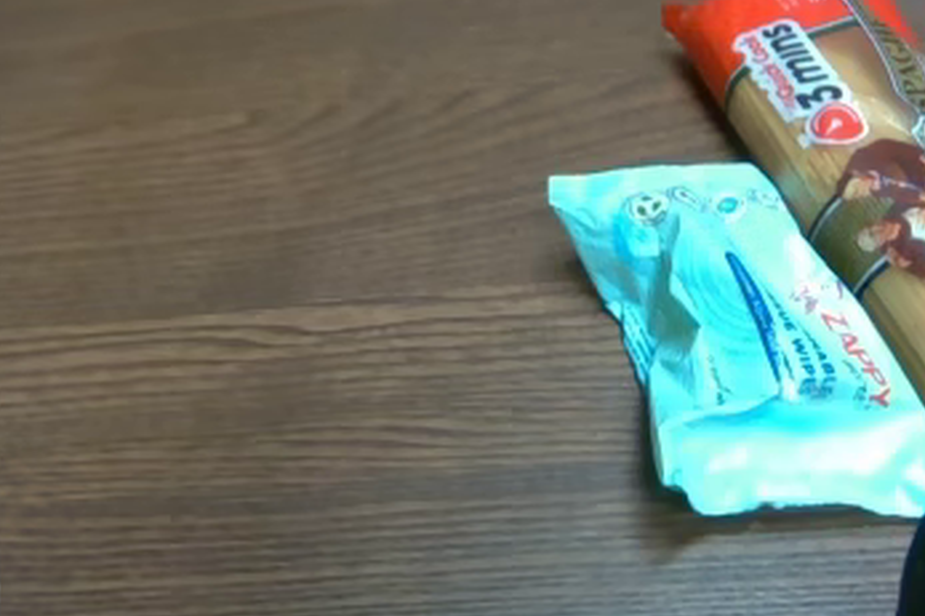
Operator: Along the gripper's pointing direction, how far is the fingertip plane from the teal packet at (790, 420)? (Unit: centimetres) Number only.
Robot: 12.0
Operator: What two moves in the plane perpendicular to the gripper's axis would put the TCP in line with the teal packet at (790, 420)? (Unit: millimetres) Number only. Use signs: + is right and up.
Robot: (98, -71)
